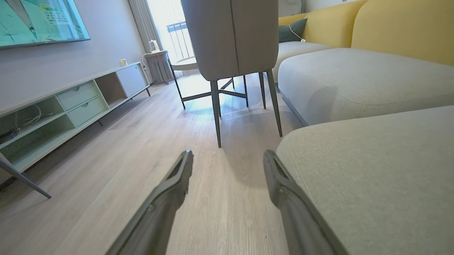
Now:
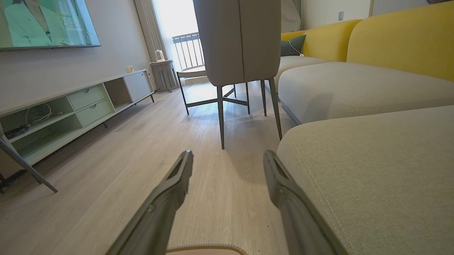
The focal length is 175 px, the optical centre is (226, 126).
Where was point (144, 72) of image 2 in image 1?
[138, 65]
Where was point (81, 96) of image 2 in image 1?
[71, 95]
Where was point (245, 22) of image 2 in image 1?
[237, 9]
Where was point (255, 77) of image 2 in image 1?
[251, 69]
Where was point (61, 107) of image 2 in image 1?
[51, 107]
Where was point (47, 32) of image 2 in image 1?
[31, 28]
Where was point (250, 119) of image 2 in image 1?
[249, 112]
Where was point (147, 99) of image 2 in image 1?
[142, 93]
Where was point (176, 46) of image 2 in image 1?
[171, 35]
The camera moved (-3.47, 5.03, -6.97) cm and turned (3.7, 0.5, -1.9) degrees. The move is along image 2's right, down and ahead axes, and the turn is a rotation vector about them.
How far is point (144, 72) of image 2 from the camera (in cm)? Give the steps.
Match in image 1: (138, 65)
Lens distortion: small
With the camera's turn undone = (138, 65) rotated by (-3.7, -0.5, 1.9) degrees = (140, 74)
Disparity in x = 140 - 144 = -4 px, too small to triangulate
Estimated depth: about 250.2 cm
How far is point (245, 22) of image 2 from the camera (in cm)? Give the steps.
Match in image 1: (237, 9)
Lens distortion: small
With the camera's turn undone = (237, 9) rotated by (-3.7, -0.5, 1.9) degrees = (239, 25)
Disparity in x = 239 - 245 = -6 px, too small to triangulate
Estimated depth: about 80.7 cm
